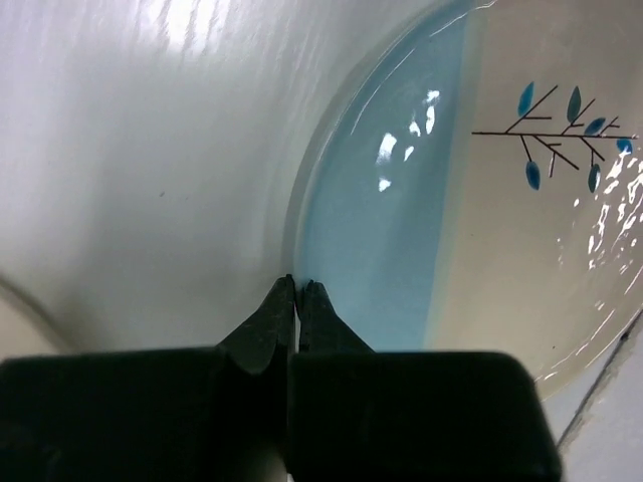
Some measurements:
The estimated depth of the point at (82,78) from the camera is 0.111 m.
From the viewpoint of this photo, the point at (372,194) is 0.151 m away.
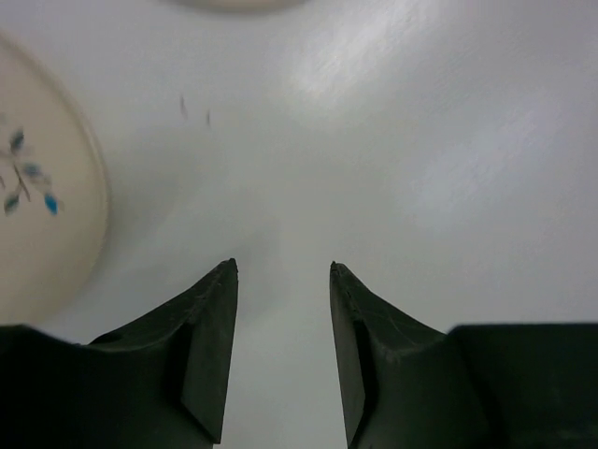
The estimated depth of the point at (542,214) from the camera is 0.280 m.
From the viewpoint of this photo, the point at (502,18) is 0.236 m away.
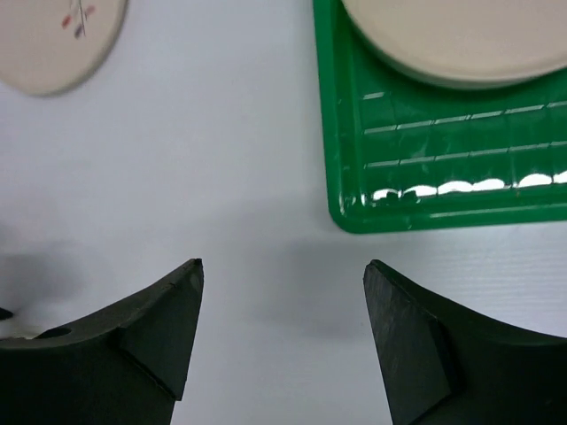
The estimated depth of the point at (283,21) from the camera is 0.291 m.
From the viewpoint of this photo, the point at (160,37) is 0.326 m away.
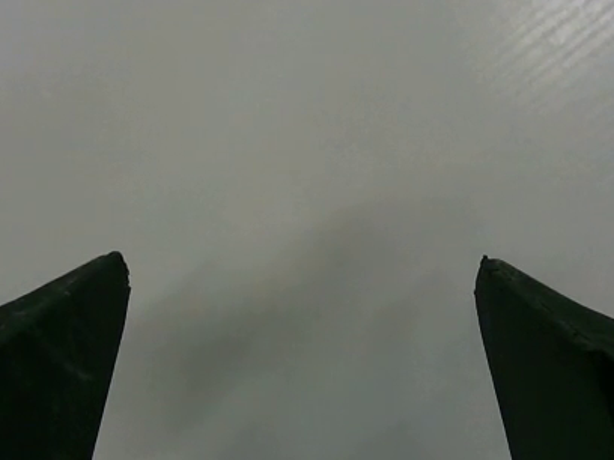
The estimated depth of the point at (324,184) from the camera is 0.218 m.
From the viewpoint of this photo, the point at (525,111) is 0.195 m away.
